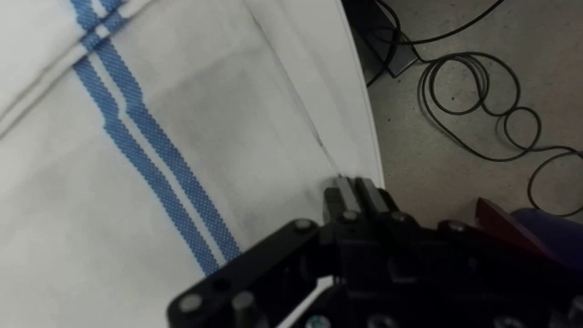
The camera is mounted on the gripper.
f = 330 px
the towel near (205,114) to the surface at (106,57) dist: 0.058 metres.
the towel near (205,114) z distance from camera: 0.177 metres.
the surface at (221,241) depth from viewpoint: 0.187 metres.
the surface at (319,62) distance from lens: 0.165 metres.
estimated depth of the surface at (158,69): 0.173 metres.
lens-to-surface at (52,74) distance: 0.175 metres.
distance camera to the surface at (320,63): 0.165 metres.
